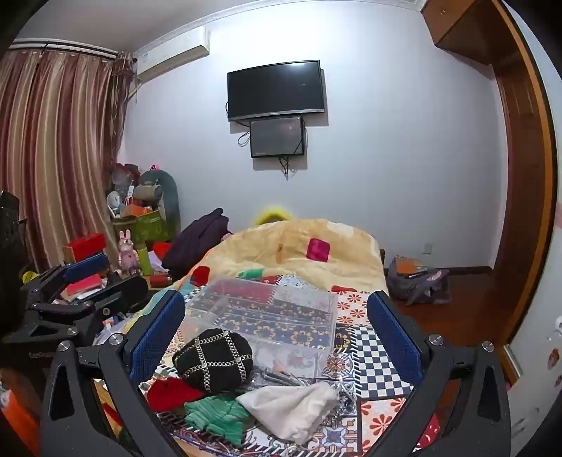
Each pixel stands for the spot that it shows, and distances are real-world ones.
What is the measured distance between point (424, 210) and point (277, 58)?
1668 mm

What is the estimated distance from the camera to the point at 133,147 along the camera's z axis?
6.012 ft

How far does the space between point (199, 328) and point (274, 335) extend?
0.15 metres

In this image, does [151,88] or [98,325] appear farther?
[151,88]

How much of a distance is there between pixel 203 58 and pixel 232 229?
64.46 inches

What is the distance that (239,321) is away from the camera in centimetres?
42.3

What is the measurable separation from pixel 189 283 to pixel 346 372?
658 mm

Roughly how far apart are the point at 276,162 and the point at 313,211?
468mm

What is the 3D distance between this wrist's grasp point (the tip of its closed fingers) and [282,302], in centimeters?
33.4

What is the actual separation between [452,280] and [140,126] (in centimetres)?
333.0

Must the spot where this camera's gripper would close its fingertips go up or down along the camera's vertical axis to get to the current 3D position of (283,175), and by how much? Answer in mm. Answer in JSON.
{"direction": "up", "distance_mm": 468}

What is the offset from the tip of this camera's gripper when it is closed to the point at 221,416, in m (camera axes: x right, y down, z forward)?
(-0.064, 0.182, 0.055)

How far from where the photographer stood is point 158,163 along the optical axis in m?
1.81

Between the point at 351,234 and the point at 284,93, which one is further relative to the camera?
the point at 284,93

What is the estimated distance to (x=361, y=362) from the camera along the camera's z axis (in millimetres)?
306

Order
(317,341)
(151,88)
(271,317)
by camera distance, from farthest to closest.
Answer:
(151,88) > (271,317) > (317,341)

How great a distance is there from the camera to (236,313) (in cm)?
44.7

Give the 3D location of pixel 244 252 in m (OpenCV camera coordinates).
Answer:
(-0.125, 0.079, 0.887)

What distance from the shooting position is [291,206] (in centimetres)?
166.6

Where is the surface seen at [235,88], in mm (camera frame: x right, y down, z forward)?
(-302, -1116, 1389)

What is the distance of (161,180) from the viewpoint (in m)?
1.73

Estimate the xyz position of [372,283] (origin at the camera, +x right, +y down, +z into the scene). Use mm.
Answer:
(334, 173, 676)

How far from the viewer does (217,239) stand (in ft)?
3.40

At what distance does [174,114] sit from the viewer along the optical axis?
5.366ft

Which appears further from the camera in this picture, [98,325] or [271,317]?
[271,317]

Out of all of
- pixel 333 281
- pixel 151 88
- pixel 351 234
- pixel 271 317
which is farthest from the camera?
pixel 151 88

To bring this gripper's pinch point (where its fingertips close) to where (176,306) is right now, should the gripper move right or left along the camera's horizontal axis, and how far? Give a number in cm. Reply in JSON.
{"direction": "left", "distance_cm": 5.0}
